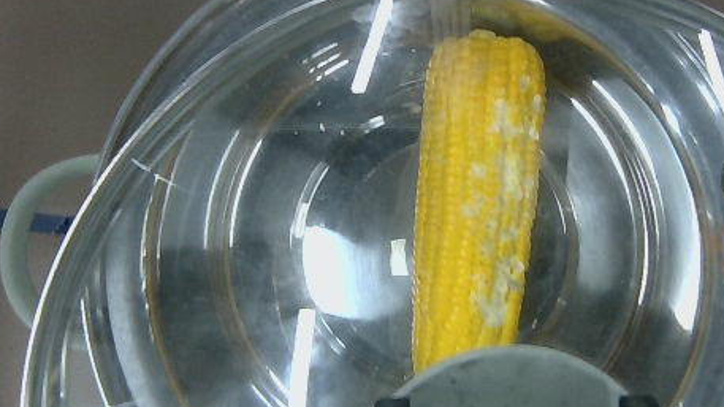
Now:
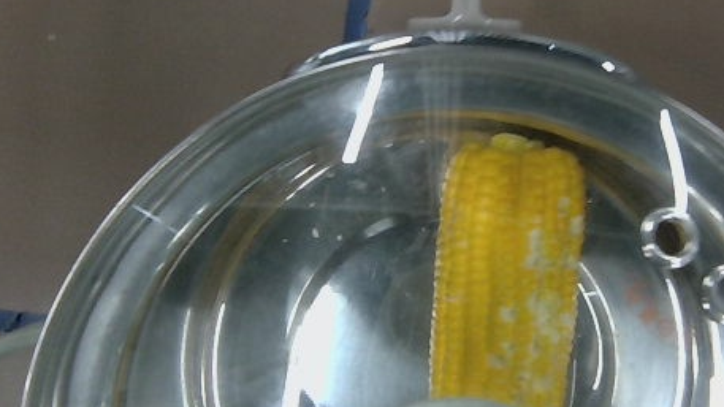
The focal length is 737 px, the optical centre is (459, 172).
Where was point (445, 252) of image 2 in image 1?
[428, 125]
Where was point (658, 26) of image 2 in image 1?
out of view
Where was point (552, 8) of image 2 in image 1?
out of view
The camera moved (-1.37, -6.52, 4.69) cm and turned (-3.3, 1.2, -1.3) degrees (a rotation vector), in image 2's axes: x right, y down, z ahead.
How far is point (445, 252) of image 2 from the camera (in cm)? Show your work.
Match in image 1: (428, 125)
Lens distortion: small
Corrected for the turn = (428, 125) rotated by (3.3, -1.2, 1.3) degrees = (414, 81)
Parallax in y = 81 − 252 = -171 px
Pixels from centre = 81 − 172 = -91 px
Depth = (focal length × move down − pixels from centre × move ahead) ÷ parallax = (737 × (-6.52) − (-91) × 4.69) ÷ (-171) = (-4805.24 − (-426.79)) ÷ (-171) = -4378.45 ÷ (-171) = 25.6 cm
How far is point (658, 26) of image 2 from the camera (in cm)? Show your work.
Match in image 1: out of view, so can't triangulate
Depth ≈ 33.5 cm
